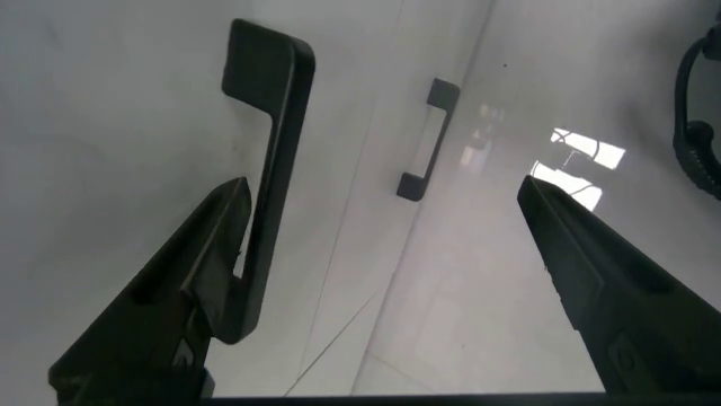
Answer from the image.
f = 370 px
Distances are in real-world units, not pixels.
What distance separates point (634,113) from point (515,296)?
about 25.2 centimetres
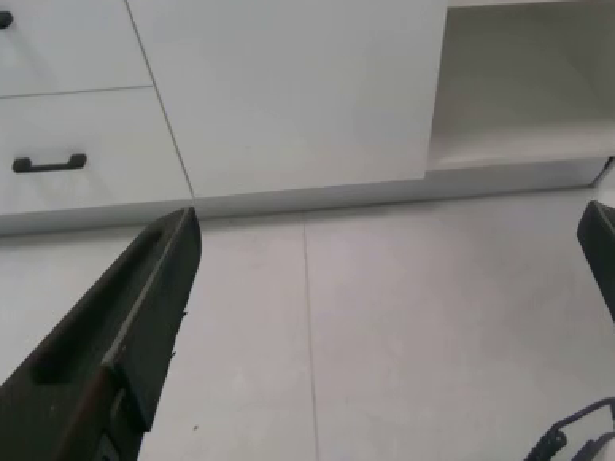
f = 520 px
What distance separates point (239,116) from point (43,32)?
about 24.5 centimetres
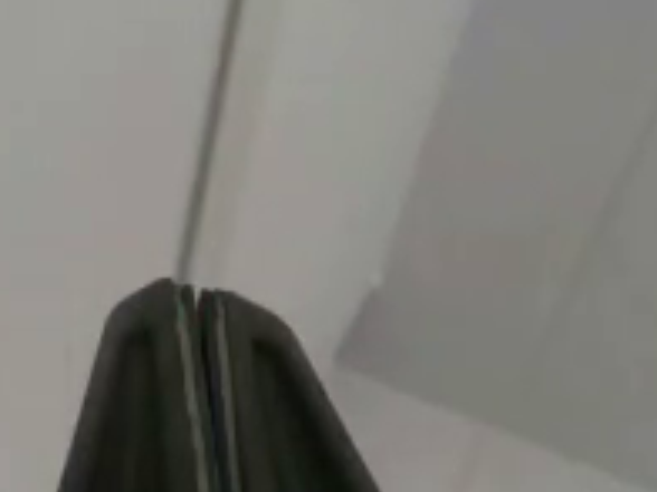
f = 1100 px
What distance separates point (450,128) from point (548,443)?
about 31.6 centimetres
